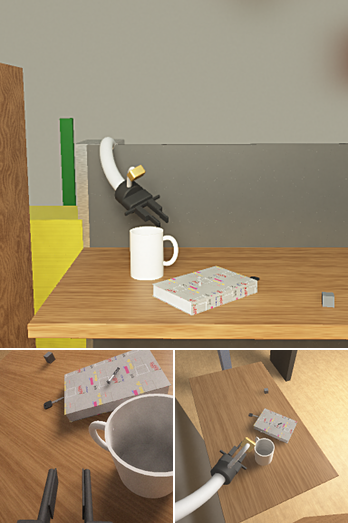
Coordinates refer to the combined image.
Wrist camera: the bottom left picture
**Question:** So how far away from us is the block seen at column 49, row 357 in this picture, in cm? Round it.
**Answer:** 44 cm.

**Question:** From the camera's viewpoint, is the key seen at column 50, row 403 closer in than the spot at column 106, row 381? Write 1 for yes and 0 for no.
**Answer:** 0

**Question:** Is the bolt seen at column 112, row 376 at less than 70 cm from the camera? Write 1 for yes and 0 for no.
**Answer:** 1

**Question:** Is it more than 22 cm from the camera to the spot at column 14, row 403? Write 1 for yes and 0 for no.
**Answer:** 1

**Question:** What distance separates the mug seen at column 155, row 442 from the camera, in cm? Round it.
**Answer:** 22 cm.

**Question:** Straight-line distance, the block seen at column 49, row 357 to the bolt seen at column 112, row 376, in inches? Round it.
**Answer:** 10 in.

